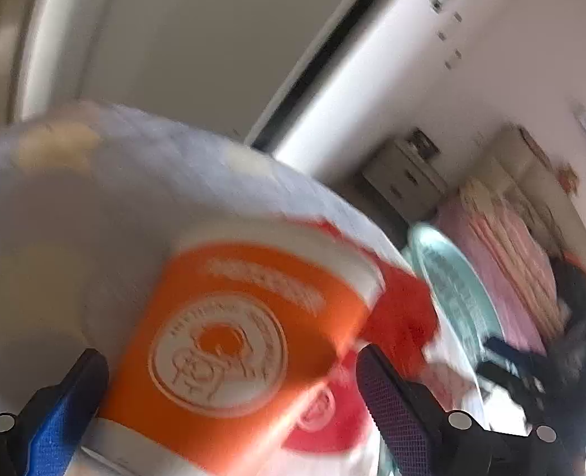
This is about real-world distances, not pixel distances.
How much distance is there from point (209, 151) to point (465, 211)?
1781mm

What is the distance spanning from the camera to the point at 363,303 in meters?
0.126

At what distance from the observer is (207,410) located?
0.287 ft

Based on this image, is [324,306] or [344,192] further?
[344,192]

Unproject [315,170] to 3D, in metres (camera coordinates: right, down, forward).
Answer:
(0.086, -0.251, 1.265)

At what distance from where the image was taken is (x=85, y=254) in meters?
0.135

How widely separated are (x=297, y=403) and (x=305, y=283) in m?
0.040

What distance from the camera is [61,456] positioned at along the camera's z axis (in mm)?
62

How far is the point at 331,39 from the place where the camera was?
0.487 meters

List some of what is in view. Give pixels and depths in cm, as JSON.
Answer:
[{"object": "orange paper cup", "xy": [262, 292], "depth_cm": 11.1}]

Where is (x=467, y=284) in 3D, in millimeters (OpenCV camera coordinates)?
(324, 79, 567)

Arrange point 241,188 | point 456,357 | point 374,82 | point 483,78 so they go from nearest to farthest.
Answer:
point 241,188
point 456,357
point 374,82
point 483,78

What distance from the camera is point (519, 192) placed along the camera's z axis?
189.6 cm

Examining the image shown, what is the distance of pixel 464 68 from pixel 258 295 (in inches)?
99.30

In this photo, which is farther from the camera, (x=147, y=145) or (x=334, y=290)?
(x=147, y=145)

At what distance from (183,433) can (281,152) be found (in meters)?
0.615

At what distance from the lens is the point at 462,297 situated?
573 millimetres

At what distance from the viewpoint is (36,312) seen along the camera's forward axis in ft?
0.346
